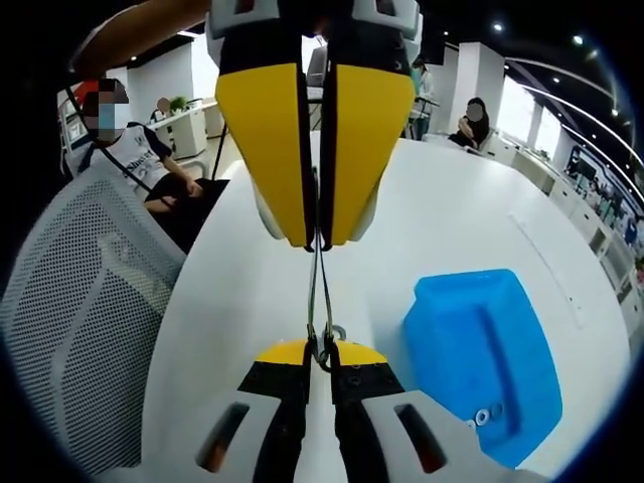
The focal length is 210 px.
Question: What's the as-the-crow-flies distance from the spot at pixel (498, 277) to the spot at pixel (461, 156)?
1) 311 millimeters
2) 670 millimeters
Answer: 2

Question: What's the as-the-crow-flies distance from the spot at pixel (458, 221) to the spot at pixel (500, 301)?
1) 84 millimeters
2) 171 millimeters
3) 349 millimeters
Answer: 2

Question: What's the as-the-crow-flies distance from the spot at pixel (289, 133) to the spot at pixel (390, 359)?
1) 167 millimeters
2) 237 millimeters
3) 337 millimeters
Answer: 1

Question: From this vantage point, how far off is the spot at pixel (289, 133)?
1) 43 millimeters
2) 93 millimeters
3) 204 millimeters
4) 20 millimeters
Answer: 1

